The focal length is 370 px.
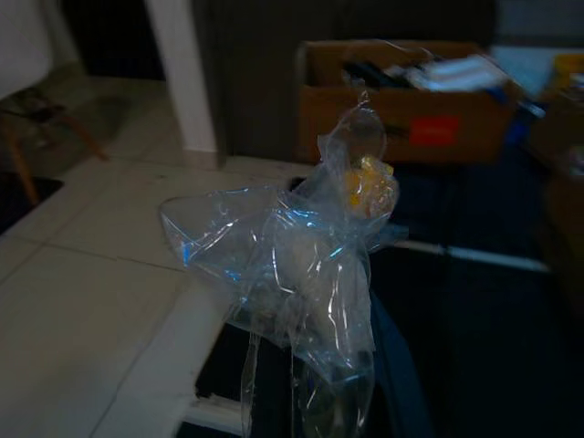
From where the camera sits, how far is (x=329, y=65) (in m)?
0.98

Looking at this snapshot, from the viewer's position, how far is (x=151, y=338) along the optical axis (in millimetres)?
960

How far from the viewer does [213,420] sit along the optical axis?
0.79 metres

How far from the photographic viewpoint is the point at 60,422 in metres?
0.83

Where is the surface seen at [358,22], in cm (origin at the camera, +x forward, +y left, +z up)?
(99.4, -17.5, 51.6)

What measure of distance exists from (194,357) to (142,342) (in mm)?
153

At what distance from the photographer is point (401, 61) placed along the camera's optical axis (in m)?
0.95

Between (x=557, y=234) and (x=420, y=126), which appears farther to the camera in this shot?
(x=557, y=234)

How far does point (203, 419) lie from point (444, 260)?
0.75 m

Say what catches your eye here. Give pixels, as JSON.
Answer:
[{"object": "crumpled clear plastic wrapper", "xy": [302, 265]}]

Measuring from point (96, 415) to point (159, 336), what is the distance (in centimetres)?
21.2

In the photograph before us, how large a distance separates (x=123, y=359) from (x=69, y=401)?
0.452ft

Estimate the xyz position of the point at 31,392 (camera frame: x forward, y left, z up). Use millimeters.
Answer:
(877, 621, -424)

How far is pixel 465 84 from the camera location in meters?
0.77

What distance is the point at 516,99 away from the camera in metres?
0.71

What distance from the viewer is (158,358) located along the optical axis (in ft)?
3.00
